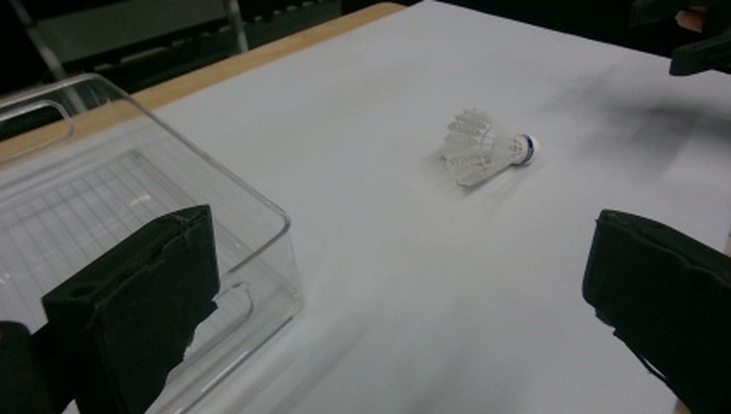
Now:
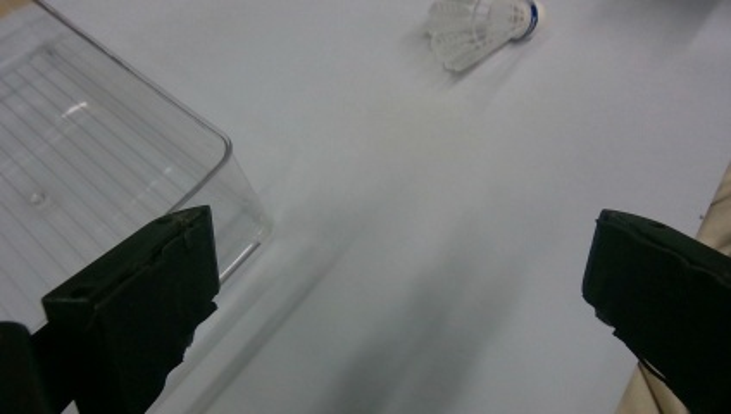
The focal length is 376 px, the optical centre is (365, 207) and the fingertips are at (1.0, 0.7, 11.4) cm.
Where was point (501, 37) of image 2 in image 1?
[504, 161]
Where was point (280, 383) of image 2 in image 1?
out of view
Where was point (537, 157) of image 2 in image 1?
[540, 260]
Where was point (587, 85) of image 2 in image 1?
[580, 202]
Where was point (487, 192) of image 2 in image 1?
[495, 287]
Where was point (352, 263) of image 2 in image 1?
[374, 341]
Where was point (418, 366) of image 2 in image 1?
out of view
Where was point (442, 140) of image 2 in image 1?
[456, 241]
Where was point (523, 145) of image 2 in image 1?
[527, 249]
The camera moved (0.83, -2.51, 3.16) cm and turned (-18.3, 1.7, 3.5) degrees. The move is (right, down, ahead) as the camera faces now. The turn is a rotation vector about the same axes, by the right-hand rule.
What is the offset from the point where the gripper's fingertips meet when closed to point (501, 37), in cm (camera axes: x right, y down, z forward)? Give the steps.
Match in image 1: (504, 161)
Lens distortion: small, but the point shifts too little to triangulate reliably
Estimated depth ≈ 26.4 cm
Right of the camera ≈ 9.6 cm
Down from the camera ≈ -12.1 cm
From the fingertips = (right, down, depth) - fingertips = (9.6, -12.1, 26.4) - (1.0, 0.7, 11.4) = (8.6, -12.8, 15.0) cm
Would closing now pinch that exact spot? no
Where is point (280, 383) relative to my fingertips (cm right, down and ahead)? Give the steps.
Match in image 1: out of view, so can't triangulate
Estimated depth ≈ 17.9 cm
Right of the camera = (x - centre x) * depth / focal length = (280 - 365) * 17.9 / 376 = -4.0 cm
Down from the camera = (y - centre y) * depth / focal length = (383 - 207) * 17.9 / 376 = 8.4 cm
From the fingertips = (right, down, depth) - fingertips = (-4.0, 8.4, 17.9) - (1.0, 0.7, 11.4) = (-5.0, 7.7, 6.5) cm
Would closing now pinch that exact spot? no
